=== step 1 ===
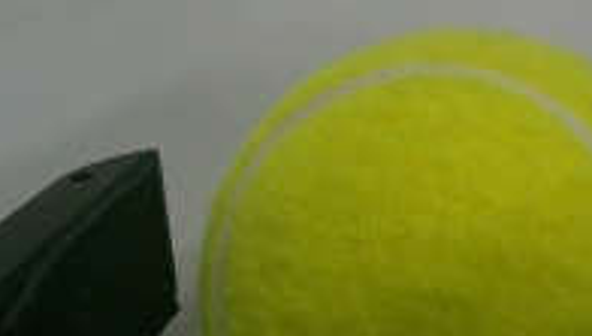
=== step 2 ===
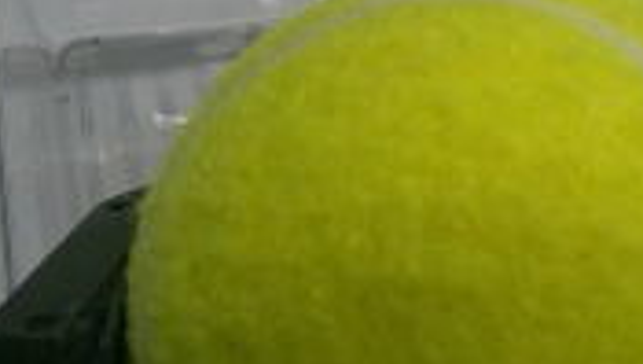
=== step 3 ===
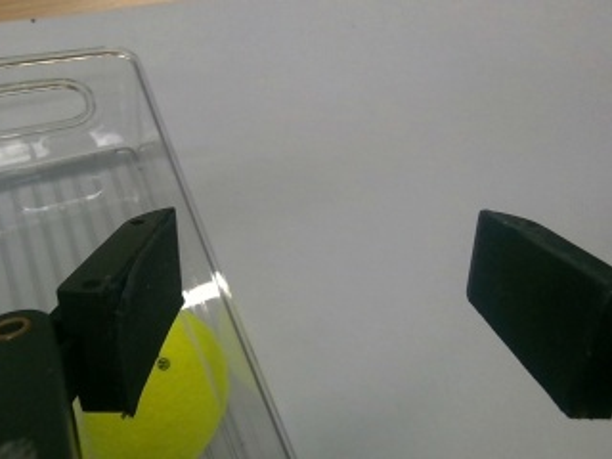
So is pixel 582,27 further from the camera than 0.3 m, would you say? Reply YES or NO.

YES

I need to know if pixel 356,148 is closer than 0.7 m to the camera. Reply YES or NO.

YES

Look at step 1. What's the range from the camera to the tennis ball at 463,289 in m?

Somewhere near 0.057 m.

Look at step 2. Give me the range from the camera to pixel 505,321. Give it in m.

About 0.058 m from the camera.

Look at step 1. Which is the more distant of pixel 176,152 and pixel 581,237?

Pixel 176,152 is further.

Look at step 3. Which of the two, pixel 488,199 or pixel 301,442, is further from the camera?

That's pixel 488,199.

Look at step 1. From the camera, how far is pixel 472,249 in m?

Roughly 0.057 m from the viewpoint.

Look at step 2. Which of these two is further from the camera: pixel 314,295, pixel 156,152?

Pixel 156,152 is the more distant one.

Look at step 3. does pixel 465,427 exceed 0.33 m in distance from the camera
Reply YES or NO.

NO

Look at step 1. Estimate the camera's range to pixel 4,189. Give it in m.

Estimated at 0.124 m.

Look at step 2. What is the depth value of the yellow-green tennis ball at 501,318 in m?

I'd say 0.058 m.

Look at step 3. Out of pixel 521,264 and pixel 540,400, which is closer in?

Pixel 521,264 is in front.

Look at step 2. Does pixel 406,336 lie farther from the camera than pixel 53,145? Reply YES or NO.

NO

